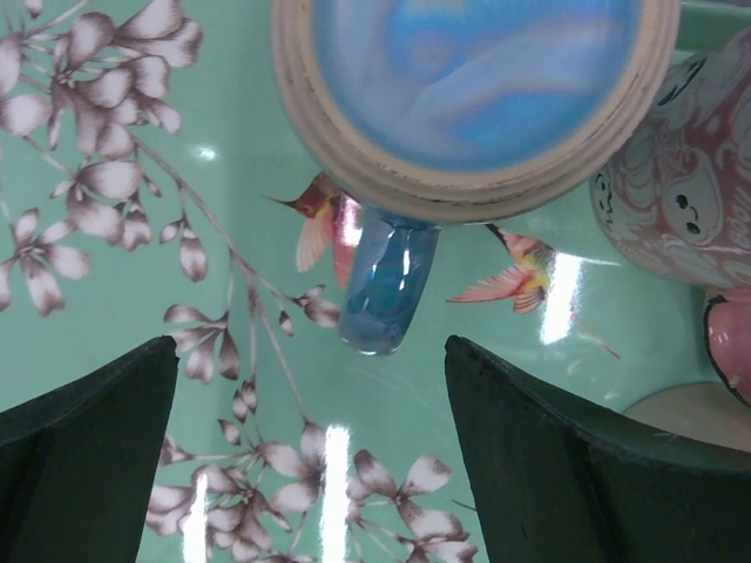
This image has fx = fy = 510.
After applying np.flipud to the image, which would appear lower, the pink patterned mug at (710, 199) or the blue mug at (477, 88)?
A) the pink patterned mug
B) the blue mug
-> B
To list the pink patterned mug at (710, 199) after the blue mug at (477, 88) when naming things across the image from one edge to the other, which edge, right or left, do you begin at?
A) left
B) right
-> A
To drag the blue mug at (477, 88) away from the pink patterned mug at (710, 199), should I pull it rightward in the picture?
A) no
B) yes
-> A
